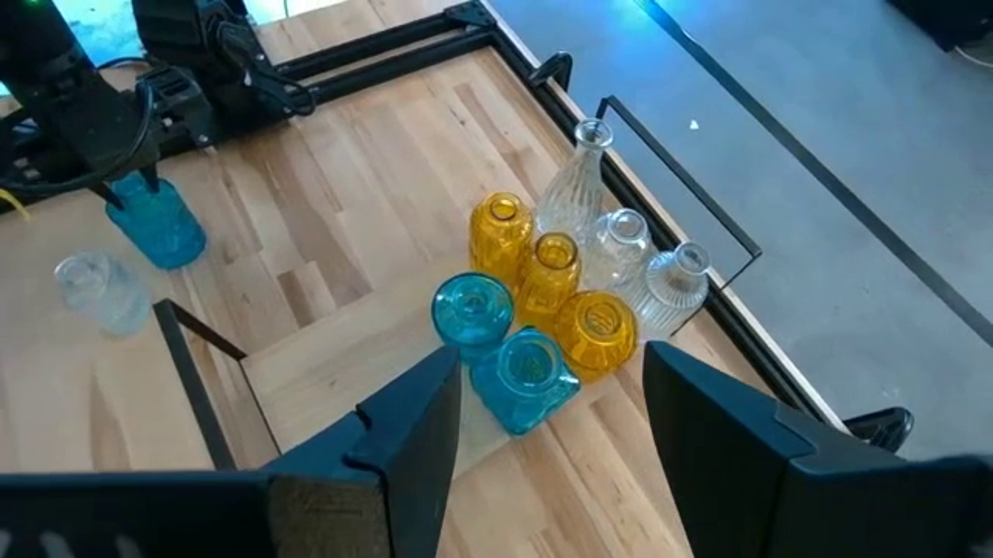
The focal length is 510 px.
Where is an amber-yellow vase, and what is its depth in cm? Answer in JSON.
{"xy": [550, 270], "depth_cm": 41.9}
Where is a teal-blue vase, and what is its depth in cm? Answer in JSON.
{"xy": [525, 385], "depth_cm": 35.5}
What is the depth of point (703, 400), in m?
0.078
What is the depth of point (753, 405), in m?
0.075
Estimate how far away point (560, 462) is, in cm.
49.6
